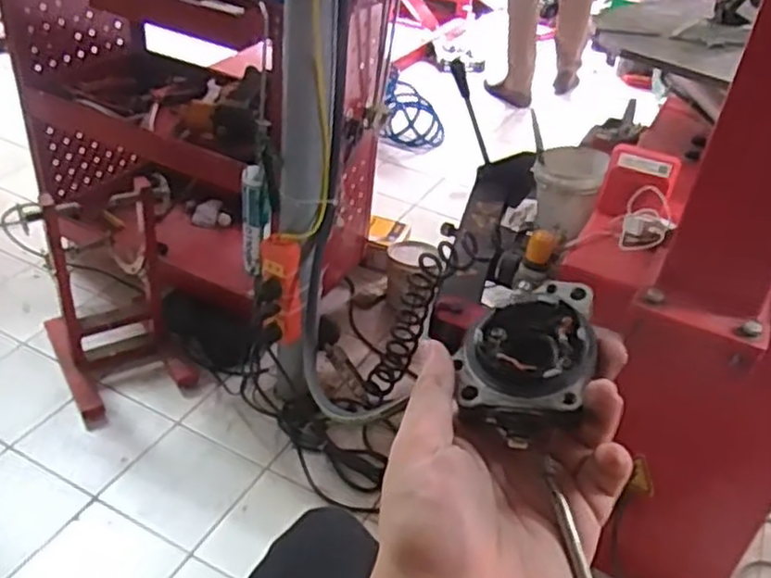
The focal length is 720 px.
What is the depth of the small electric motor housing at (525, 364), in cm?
32.0
